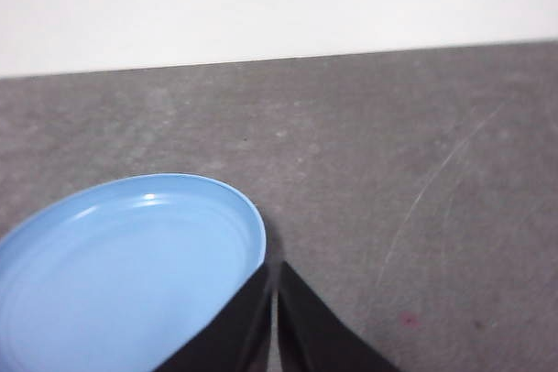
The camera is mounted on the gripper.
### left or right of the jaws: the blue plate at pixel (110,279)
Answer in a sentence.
Aligning the TCP with the blue plate at pixel (110,279) requires a shift to the left.

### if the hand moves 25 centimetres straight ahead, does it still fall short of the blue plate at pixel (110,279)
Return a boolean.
false

